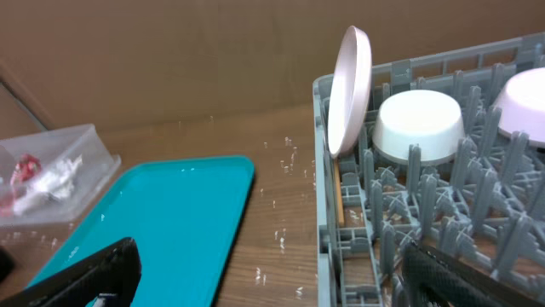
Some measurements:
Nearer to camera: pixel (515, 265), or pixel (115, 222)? Pixel (515, 265).
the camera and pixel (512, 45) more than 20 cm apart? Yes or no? Yes.
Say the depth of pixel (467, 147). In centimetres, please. Around 30.4 cm.
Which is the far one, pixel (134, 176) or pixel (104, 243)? Pixel (134, 176).
